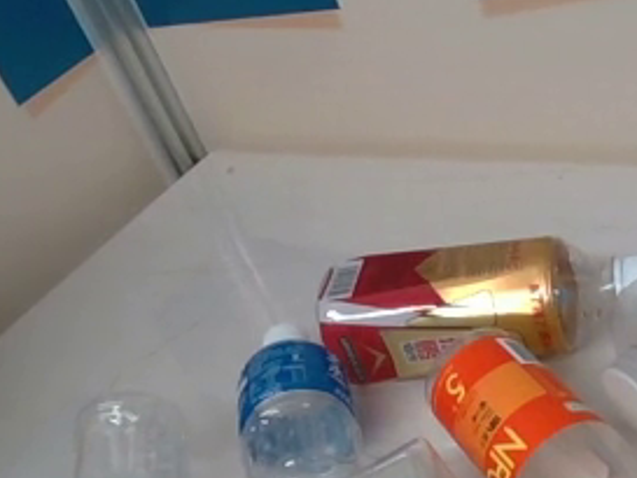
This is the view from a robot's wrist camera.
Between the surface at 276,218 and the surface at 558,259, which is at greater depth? surface at 276,218
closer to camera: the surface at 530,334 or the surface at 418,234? surface at 530,334
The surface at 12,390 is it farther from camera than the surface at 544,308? Yes.
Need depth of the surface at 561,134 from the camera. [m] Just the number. 0.67
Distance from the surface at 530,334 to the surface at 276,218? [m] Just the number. 0.33
